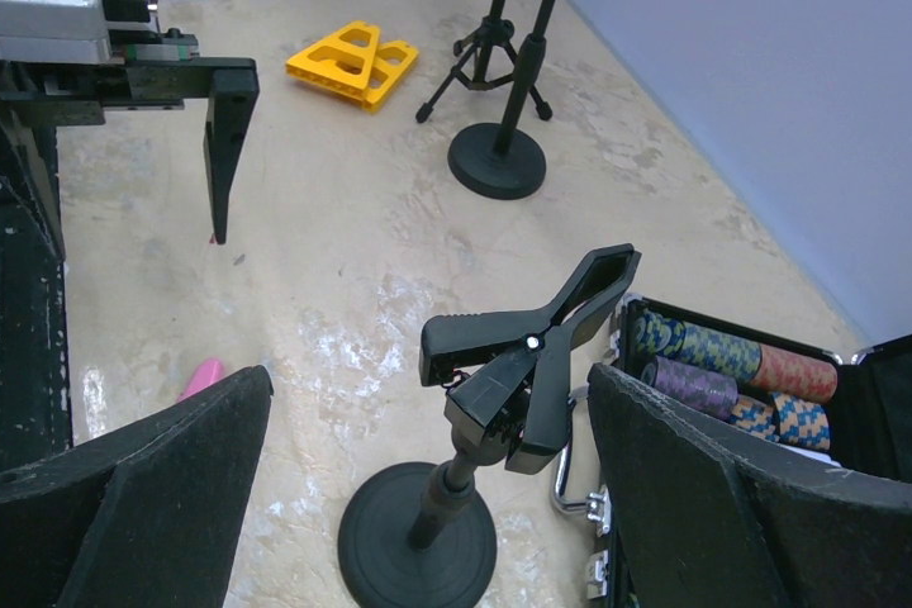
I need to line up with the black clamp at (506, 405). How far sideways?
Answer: Right 0.9 in
